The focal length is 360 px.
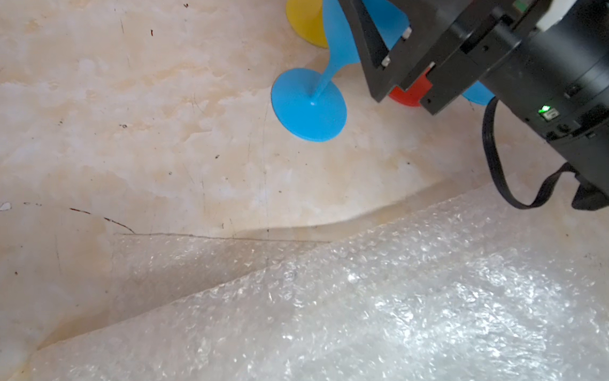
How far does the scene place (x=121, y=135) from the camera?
26.3cm

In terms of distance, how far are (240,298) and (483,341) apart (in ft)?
0.648

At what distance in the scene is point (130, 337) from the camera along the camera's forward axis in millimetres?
200

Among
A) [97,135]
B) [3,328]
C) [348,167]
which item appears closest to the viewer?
[3,328]

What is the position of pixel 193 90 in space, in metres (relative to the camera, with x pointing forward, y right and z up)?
(0.306, -0.098, 0.081)

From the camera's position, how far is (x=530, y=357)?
12.56 inches

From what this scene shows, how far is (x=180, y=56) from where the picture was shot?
0.315 metres

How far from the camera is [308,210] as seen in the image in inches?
11.99

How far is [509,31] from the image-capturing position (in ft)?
0.611

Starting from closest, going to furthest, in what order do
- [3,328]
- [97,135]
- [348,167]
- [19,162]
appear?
[3,328], [19,162], [97,135], [348,167]

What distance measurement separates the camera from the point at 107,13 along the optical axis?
0.302m

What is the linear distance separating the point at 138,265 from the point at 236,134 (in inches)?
5.20

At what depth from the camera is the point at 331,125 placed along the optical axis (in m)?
0.348

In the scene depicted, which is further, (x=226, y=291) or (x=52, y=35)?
(x=52, y=35)

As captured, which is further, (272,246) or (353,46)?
(272,246)

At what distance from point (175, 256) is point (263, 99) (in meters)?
0.159

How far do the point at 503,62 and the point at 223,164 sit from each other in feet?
0.614

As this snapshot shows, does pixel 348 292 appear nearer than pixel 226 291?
No

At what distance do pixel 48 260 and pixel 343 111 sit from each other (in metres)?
0.277

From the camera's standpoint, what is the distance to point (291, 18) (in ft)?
1.262

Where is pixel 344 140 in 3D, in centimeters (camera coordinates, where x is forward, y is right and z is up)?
(35.0, 3.3, 4.2)

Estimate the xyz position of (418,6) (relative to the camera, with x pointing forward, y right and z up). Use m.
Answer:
(0.187, 0.050, 0.079)

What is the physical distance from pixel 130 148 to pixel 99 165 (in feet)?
0.088
